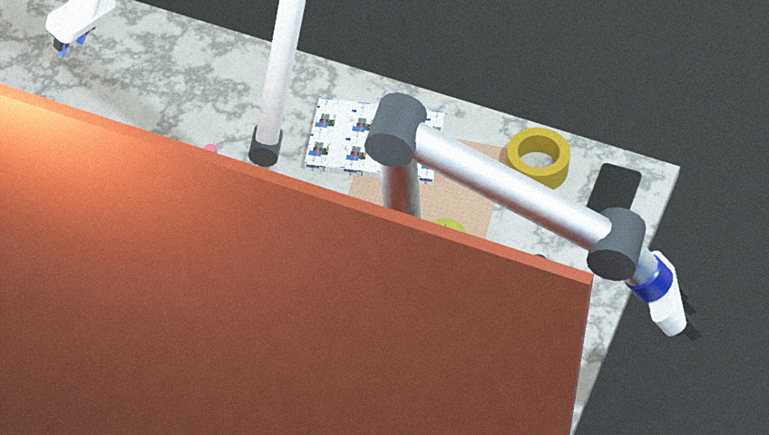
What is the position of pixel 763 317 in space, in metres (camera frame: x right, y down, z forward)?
(0.807, 0.214, 4.199)

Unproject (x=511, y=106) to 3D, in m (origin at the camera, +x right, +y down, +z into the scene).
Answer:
(0.295, -0.257, 4.562)

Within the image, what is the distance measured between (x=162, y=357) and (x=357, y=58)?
144.4 cm

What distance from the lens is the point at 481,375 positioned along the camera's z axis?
9.973 feet

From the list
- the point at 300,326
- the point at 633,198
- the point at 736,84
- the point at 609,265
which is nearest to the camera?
the point at 609,265

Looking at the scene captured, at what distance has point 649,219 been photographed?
3.50 m

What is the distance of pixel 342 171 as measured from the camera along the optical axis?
355.1 cm

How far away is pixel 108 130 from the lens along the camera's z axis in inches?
115.38

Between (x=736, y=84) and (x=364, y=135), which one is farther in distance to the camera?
(x=736, y=84)

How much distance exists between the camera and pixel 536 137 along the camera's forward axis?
3.56 m

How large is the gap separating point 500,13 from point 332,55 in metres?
0.43

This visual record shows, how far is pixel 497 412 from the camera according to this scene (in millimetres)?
3104

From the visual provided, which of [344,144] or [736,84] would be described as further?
[736,84]

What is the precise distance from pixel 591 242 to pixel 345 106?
86.9cm

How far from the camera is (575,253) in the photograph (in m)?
3.45

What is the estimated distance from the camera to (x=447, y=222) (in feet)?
11.14

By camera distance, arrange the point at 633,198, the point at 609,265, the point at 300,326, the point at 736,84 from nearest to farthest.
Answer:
the point at 609,265
the point at 300,326
the point at 633,198
the point at 736,84

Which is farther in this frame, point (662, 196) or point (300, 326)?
point (662, 196)

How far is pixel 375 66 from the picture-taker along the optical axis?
463.6cm

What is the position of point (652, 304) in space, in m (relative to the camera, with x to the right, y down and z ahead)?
(0.403, 0.132, 2.959)

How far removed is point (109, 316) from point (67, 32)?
0.51 metres

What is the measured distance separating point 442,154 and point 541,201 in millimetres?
162

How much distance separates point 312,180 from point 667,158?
3.950ft
